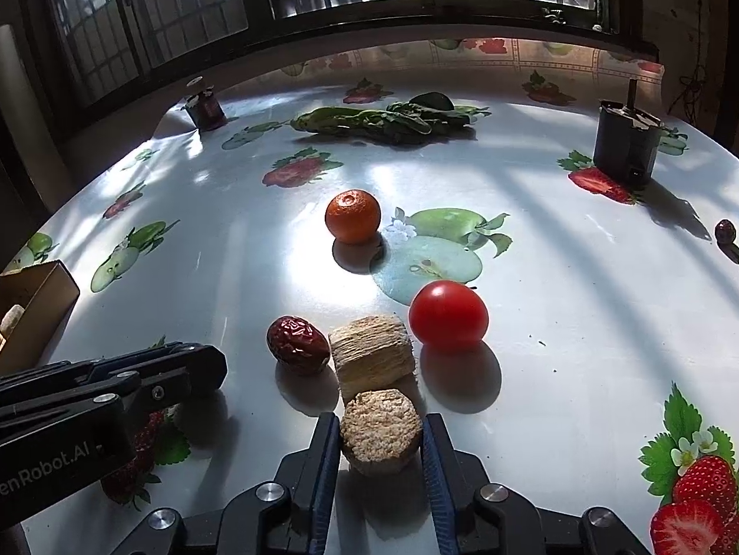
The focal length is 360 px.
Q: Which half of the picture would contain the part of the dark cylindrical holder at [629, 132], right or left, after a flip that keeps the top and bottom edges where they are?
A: Left.
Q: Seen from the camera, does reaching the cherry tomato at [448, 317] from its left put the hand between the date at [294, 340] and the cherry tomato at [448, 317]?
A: Yes.
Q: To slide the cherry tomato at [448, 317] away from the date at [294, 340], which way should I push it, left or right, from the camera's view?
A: Right.
